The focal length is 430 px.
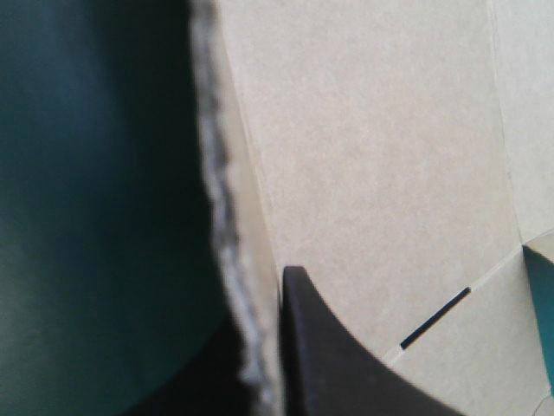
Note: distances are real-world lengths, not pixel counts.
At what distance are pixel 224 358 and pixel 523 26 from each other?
259 mm

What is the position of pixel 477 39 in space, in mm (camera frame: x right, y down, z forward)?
(111, -80, 236)

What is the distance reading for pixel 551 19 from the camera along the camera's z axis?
0.829 ft

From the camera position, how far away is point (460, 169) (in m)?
0.239

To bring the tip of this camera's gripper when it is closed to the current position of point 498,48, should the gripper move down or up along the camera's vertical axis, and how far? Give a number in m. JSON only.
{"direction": "up", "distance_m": 0.109}

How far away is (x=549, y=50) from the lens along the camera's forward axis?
0.836ft

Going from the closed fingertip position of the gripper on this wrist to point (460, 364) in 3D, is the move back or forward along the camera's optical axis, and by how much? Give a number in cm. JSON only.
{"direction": "forward", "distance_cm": 12.9}

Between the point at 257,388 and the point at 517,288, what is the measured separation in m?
0.249

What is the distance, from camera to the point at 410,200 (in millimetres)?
225

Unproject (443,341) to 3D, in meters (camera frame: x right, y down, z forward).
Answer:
(0.096, 0.087, 0.243)

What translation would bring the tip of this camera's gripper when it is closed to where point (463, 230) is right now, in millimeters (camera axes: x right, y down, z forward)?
(105, -7, 122)

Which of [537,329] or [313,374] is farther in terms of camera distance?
[537,329]

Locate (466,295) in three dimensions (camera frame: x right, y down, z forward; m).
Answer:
(0.110, 0.063, 0.247)

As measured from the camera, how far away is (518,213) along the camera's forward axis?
259 millimetres

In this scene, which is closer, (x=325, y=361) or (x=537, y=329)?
(x=325, y=361)

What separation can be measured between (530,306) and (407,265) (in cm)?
10.4

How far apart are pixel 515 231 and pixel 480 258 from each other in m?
0.031

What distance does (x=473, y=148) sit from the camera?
242mm

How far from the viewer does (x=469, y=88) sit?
0.778 ft

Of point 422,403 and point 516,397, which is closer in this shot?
point 422,403

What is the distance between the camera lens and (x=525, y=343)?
0.270m

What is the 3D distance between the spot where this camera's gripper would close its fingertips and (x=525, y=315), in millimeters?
219

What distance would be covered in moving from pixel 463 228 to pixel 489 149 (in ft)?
0.157

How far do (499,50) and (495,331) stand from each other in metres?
0.164

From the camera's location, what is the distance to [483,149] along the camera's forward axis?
0.245m
